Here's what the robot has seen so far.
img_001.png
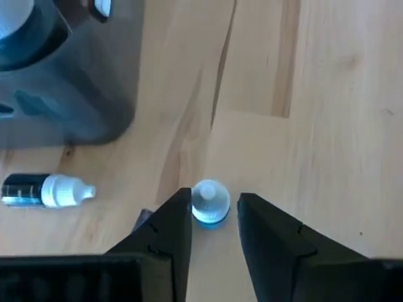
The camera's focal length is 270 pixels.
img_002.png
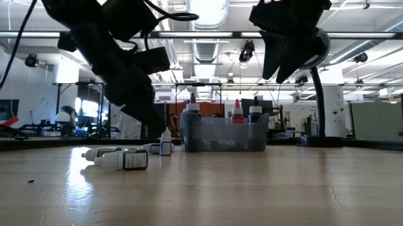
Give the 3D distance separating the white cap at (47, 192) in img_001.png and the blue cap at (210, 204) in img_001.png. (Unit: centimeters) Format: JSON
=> {"result_cm": 8.2}
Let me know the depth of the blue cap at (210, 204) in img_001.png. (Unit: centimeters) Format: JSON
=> {"result_cm": 11.3}
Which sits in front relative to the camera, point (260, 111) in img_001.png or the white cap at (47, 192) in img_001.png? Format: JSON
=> {"result": "white cap at (47, 192) in img_001.png"}
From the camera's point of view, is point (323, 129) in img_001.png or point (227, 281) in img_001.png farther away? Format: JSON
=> {"result": "point (323, 129) in img_001.png"}
